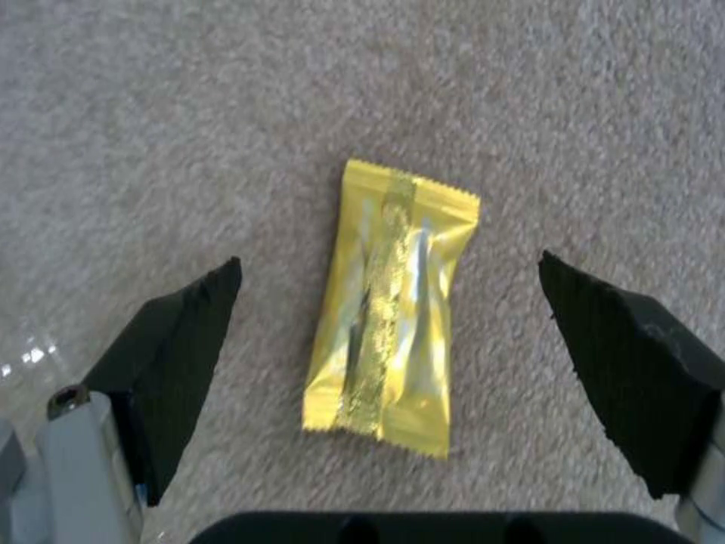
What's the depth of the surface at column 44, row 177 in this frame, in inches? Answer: Around 5.8 inches.
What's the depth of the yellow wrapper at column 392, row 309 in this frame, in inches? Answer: Around 5.5 inches.
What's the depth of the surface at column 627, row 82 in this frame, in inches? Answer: Around 6.1 inches.
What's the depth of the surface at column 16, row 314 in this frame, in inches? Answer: Around 5.7 inches.
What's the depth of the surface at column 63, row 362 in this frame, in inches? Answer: Around 5.7 inches.
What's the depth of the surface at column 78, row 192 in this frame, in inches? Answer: Around 5.8 inches.
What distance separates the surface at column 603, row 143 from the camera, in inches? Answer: Around 6.1 inches.
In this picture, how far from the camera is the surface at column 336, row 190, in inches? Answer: Around 6.0 inches.
